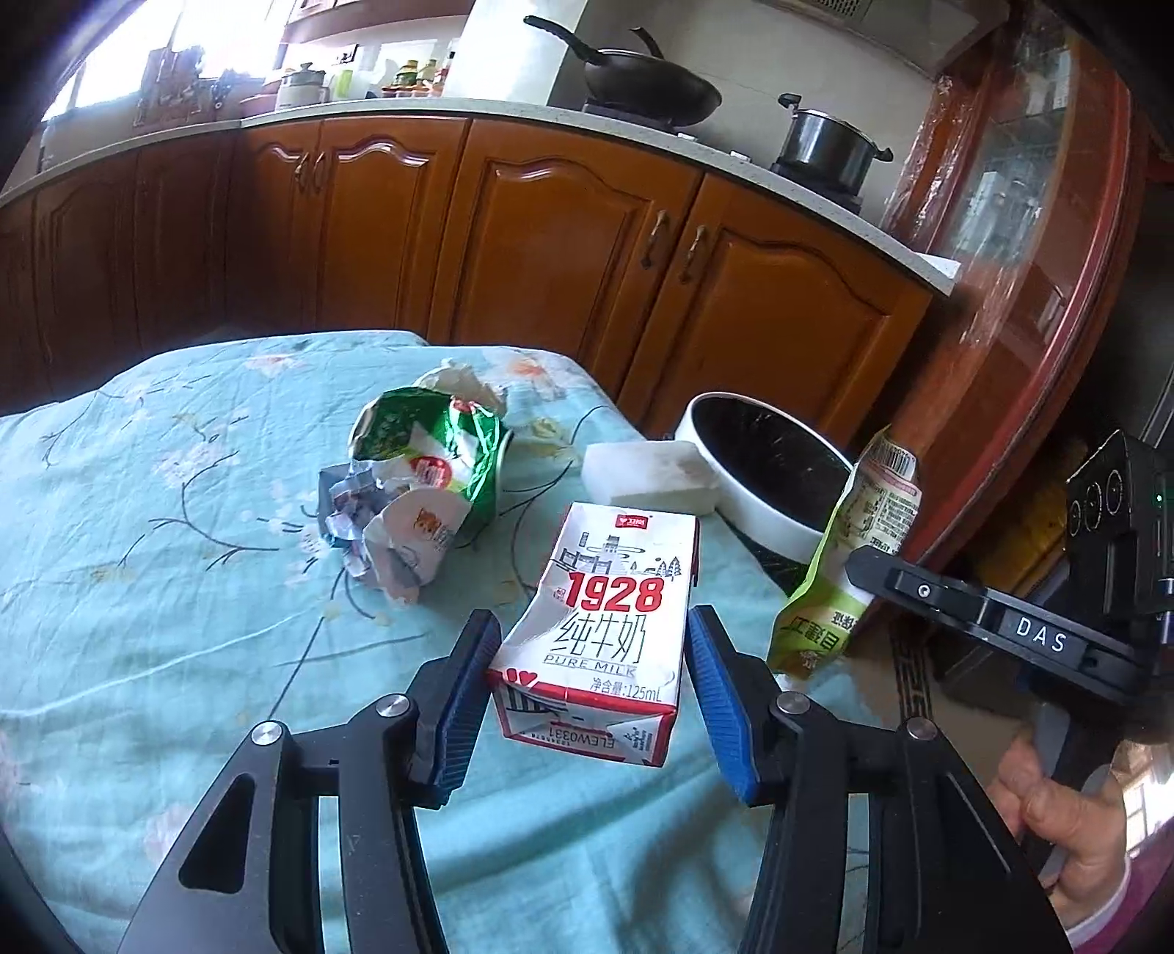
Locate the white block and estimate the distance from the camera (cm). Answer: <650, 474>, 30.9 cm
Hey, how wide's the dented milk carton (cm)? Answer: 4.2 cm
